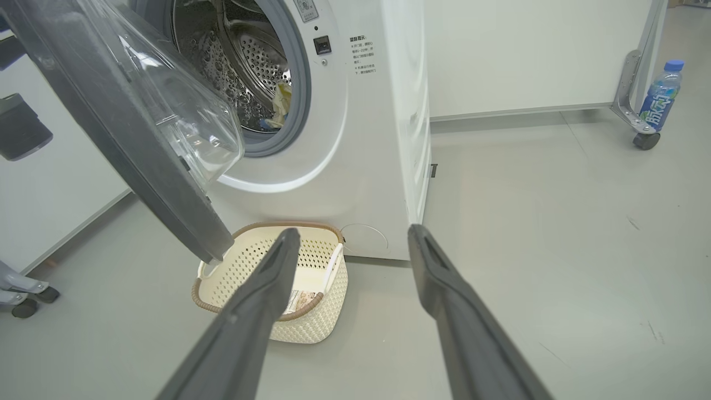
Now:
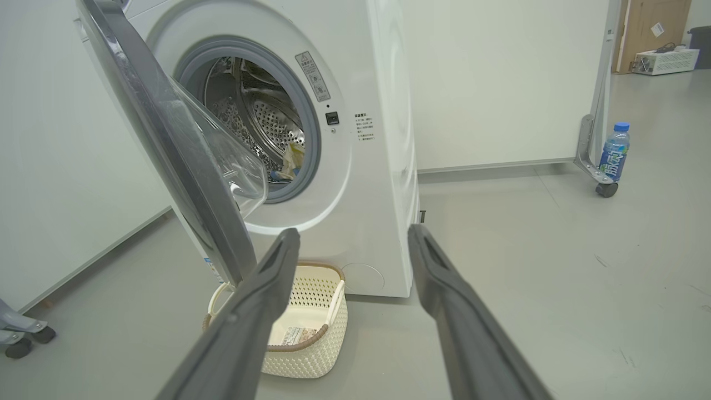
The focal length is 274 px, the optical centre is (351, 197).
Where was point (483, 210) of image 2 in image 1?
[502, 163]
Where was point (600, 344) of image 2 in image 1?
[629, 317]
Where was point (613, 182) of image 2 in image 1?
[655, 132]
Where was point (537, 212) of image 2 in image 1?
[564, 166]
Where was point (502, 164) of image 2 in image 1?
[527, 111]
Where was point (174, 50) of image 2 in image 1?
out of view
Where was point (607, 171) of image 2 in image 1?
[648, 120]
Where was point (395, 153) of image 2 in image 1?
[402, 92]
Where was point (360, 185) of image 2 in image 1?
[359, 134]
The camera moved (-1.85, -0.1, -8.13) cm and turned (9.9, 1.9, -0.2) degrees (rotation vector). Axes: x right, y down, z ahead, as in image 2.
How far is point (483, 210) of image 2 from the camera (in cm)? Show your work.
In image 1: (502, 163)
Lens distortion: small
Corrected for the turn = (502, 163) rotated by (-9.9, -1.9, 0.2) degrees = (490, 211)
Disparity in x = 490 − 483 = 7 px, too small to triangulate
Estimated depth ≈ 92.8 cm
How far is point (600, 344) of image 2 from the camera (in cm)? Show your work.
In image 1: (629, 317)
Lens distortion: too large to triangulate
Estimated depth ≈ 48.3 cm
